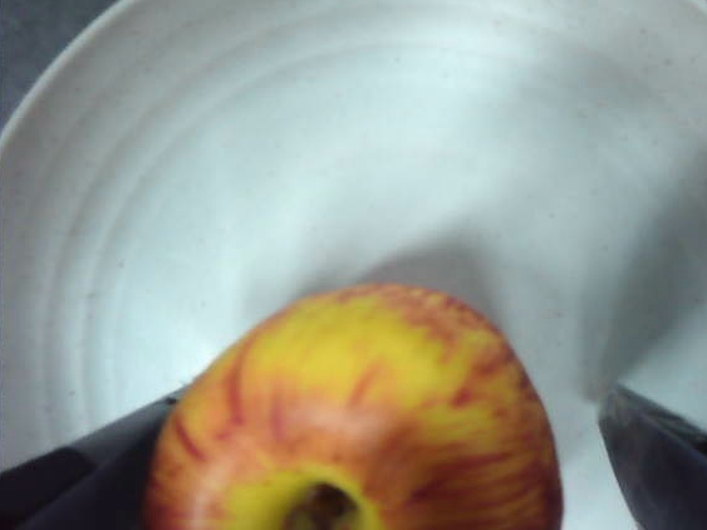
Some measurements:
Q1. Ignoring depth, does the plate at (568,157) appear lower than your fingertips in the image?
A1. no

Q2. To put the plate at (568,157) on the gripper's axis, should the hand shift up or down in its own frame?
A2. up

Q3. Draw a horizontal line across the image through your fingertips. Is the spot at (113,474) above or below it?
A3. below

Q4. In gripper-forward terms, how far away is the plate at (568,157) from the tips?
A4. 1.1 cm

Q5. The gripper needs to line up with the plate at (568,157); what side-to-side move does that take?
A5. 3.5 cm right

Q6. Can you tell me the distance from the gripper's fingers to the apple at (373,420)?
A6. 6.0 cm

